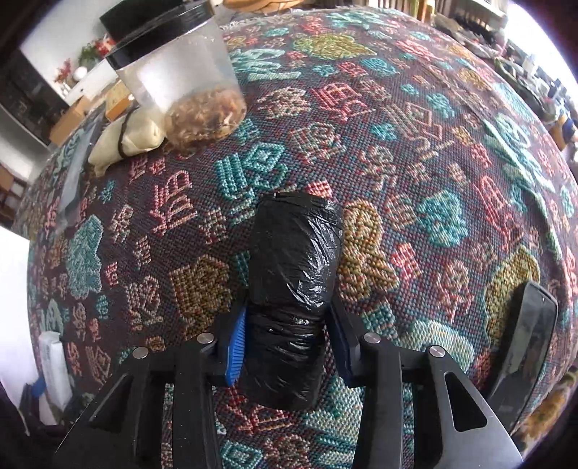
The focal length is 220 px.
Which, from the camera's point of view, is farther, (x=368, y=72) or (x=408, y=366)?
(x=368, y=72)

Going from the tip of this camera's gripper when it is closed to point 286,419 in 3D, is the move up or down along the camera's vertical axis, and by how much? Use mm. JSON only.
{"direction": "down", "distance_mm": 74}

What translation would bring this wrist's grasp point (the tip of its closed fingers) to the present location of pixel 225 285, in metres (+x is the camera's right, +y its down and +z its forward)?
(-0.039, -0.007, 0.007)

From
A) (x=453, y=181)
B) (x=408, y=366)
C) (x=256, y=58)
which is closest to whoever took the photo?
(x=408, y=366)

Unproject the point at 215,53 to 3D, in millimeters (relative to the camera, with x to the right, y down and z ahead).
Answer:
(-49, -129, 109)

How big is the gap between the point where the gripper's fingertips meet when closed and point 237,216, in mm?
65

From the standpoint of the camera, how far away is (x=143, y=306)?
0.465ft

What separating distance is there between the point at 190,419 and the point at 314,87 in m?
0.246

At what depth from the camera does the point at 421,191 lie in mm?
135

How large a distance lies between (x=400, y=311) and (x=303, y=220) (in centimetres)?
7.9

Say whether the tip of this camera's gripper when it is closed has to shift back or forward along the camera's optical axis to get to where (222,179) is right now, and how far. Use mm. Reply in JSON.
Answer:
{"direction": "forward", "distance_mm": 29}

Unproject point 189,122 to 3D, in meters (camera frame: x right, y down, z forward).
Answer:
(-0.082, -0.100, 0.160)

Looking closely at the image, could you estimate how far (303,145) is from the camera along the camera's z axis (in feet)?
0.516

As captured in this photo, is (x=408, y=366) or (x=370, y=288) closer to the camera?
(x=408, y=366)

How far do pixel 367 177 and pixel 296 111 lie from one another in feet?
0.287

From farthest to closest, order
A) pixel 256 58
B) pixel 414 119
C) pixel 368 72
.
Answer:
1. pixel 256 58
2. pixel 368 72
3. pixel 414 119

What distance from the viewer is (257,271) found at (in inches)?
3.94

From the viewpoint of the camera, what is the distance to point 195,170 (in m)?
0.168

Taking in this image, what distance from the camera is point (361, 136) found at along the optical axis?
0.154 metres

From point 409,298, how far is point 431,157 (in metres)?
0.112

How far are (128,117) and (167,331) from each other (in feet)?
0.687

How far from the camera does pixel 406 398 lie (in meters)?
0.096

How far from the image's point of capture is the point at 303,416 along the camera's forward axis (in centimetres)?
10.4

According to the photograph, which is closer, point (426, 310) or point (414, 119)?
point (426, 310)

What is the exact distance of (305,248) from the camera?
0.320 feet

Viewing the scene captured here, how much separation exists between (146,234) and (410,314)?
0.199 m

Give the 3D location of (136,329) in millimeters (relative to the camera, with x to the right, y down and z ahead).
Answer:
(-118, 72, 137)
